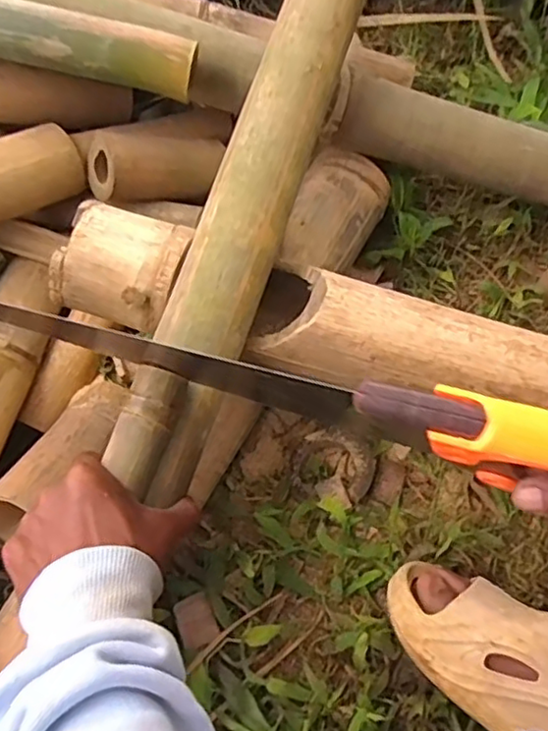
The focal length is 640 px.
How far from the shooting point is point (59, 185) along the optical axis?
59.9 cm

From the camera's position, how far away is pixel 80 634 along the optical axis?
1.055 feet

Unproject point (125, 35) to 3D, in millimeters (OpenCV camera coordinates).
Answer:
(-118, -264, 526)

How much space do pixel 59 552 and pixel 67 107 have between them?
437 mm

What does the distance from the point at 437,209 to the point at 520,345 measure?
0.963ft

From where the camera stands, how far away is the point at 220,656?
53.3cm

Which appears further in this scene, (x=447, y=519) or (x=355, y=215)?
(x=355, y=215)

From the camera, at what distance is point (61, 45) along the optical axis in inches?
20.86

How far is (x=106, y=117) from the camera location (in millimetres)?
649

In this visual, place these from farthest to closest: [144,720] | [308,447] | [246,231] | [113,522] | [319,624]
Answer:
[308,447] > [319,624] > [246,231] > [113,522] > [144,720]

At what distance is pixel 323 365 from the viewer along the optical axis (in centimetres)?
49.8

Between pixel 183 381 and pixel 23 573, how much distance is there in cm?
15.1

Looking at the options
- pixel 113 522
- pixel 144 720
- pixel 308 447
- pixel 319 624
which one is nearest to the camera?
pixel 144 720

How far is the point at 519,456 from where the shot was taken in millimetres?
301

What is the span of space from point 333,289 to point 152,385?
6.23 inches

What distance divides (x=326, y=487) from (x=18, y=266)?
1.149ft

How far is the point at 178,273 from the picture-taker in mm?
489

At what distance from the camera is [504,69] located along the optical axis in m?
0.775

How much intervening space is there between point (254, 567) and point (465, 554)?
0.187m

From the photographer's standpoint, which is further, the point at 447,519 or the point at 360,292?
the point at 447,519

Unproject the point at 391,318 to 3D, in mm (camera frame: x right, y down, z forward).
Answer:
(91, -36, 490)

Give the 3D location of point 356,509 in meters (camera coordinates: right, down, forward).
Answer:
(0.076, 0.133, 0.589)

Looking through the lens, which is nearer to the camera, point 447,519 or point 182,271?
point 182,271
